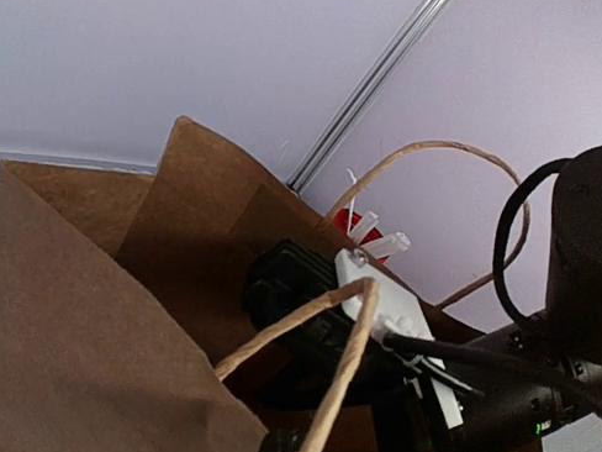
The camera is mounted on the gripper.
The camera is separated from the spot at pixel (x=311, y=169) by 998 mm.
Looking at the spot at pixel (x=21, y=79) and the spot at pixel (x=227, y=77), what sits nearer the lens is the spot at pixel (x=21, y=79).
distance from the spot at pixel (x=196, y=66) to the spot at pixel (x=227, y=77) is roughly 67 mm
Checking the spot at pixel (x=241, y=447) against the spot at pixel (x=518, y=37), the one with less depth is the spot at pixel (x=241, y=447).
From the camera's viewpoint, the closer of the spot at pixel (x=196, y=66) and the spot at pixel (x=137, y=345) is the spot at pixel (x=137, y=345).
